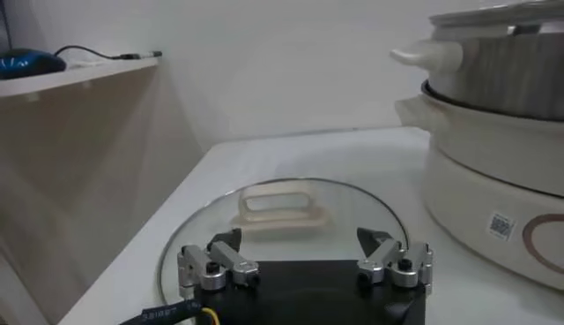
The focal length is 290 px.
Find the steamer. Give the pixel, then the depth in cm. (502,133), 22 cm
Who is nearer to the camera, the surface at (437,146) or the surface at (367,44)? The surface at (437,146)
